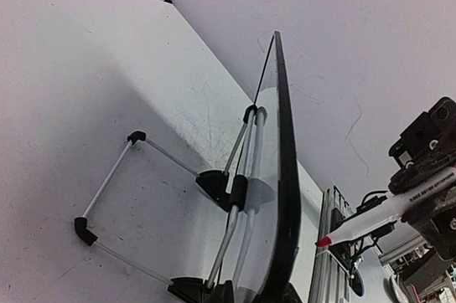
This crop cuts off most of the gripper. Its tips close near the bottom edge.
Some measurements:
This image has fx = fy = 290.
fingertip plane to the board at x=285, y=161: 2.0 centimeters
